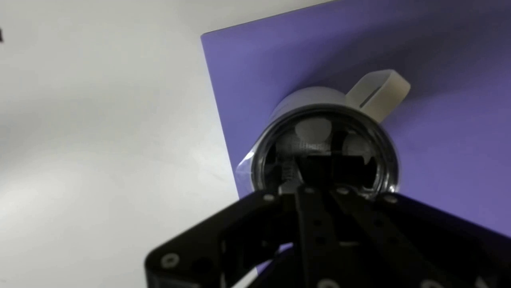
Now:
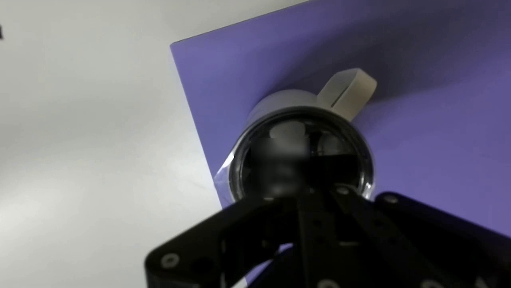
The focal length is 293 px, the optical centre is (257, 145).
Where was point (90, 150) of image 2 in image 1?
[115, 136]
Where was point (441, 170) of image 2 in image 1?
[466, 177]
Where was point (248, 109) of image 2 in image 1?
[273, 104]
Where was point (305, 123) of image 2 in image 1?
[332, 121]
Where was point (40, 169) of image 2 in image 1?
[66, 151]
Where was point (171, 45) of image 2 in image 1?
[201, 36]
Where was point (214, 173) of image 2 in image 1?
[235, 166]
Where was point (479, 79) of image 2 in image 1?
out of view
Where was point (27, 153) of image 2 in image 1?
[55, 135]
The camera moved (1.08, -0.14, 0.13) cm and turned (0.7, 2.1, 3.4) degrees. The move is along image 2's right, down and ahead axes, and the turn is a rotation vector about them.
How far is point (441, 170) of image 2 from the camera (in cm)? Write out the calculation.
In image 1: (466, 177)
Lens distortion: small
Corrected for the turn = (466, 177) rotated by (-0.7, -2.1, -3.4) degrees = (452, 168)
Shift in x = 452 - 441 = 11 px
Pixels from centre = 452 - 257 = 195 px
Depth = (focal length · move right - pixels from centre · move ahead) / shift = (293 · 1.08 - 195 · 0.13) / 11 = (316.44 - 25.35) / 11 = 291.09 / 11 = 26.5 cm
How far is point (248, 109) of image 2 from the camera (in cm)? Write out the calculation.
In image 1: (273, 104)
Lens distortion: small
Corrected for the turn = (273, 104) rotated by (-0.7, -2.1, -3.4) degrees = (260, 107)
Shift in x = 260 - 248 = 12 px
Pixels from centre = 260 - 257 = 3 px
Depth = (focal length · move right - pixels from centre · move ahead) / shift = (293 · 1.08 - 3 · 0.13) / 12 = (316.44 - 0.39) / 12 = 316.05 / 12 = 26.3 cm
